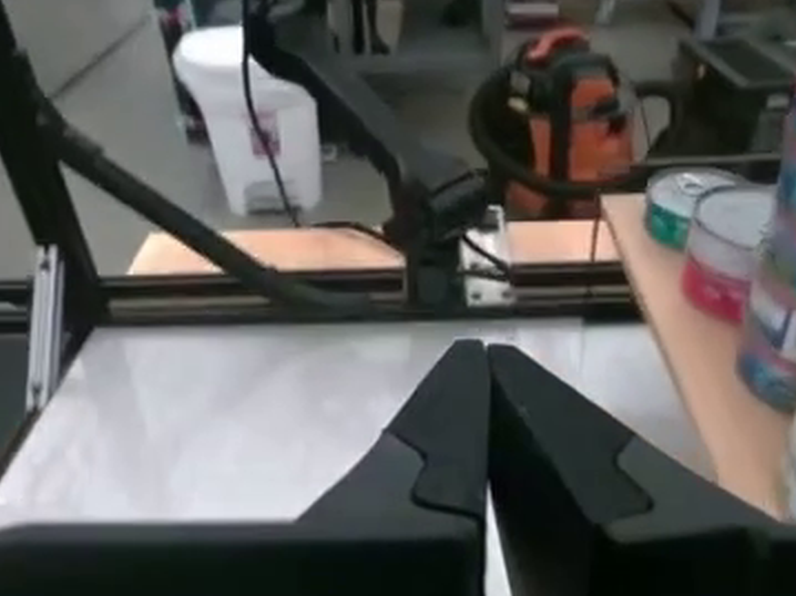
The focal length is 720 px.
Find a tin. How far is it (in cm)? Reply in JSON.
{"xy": [735, 207], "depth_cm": 49.1}
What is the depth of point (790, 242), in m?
0.377
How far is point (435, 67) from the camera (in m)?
2.747
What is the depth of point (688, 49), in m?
2.411
